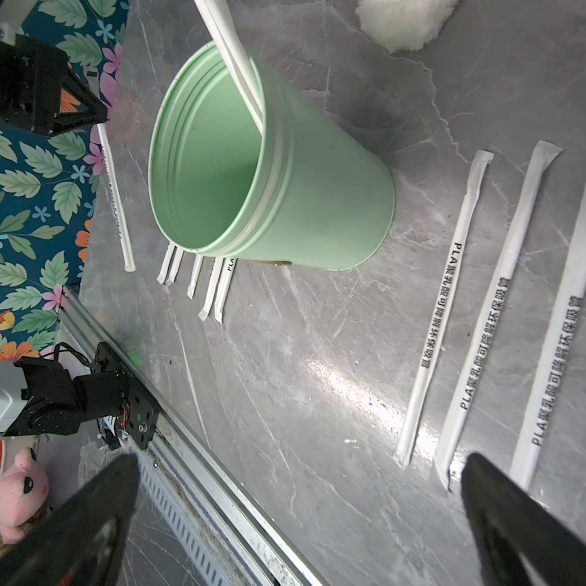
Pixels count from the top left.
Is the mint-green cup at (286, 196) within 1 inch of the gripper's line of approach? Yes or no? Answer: No
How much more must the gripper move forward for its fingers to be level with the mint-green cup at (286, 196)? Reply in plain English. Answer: The mint-green cup at (286, 196) lies ahead of the gripper tips, along the gripper axis, by 4.2 inches.
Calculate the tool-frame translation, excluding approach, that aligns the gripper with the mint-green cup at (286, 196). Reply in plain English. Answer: To line the gripper up with the mint-green cup at (286, 196) in its own frame, it should move 0.1 inches to the left and 2.0 inches up.
